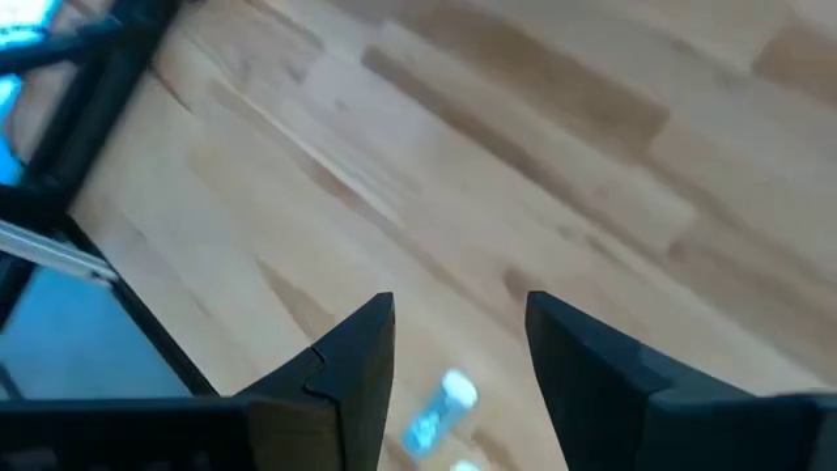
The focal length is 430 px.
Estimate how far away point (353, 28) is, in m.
0.365
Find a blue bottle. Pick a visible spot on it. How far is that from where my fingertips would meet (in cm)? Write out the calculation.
Where the fingertips would meet: pixel (468, 308), depth ~ 10.9 cm
Blue bottle: pixel (451, 403), depth ~ 30.7 cm
Forward = object depth - fingertip depth = 30.7 - 10.9 = 19.8 cm
Right of the fingertips ~ 0.7 cm
Down from the fingertips ~ 10.3 cm
Straight-line distance = sqrt(forward**2 + right**2 + down**2) = sqrt(19.8**2 + 0.7**2 + 10.3**2) = 22.3 cm
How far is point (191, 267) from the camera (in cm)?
41.1
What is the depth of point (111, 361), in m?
0.437
